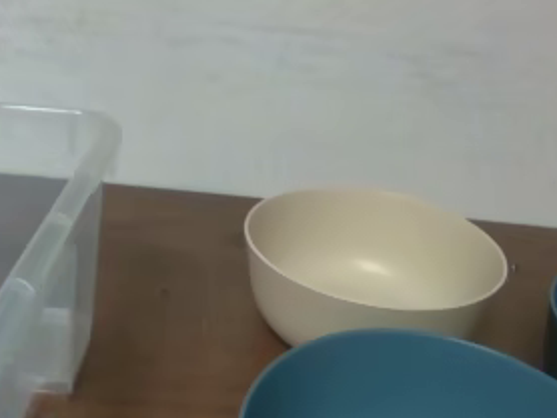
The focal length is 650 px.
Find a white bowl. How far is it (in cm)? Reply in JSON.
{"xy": [367, 261], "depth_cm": 48.9}
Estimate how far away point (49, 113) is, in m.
0.361
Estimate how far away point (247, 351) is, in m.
0.413
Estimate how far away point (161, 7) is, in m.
0.514
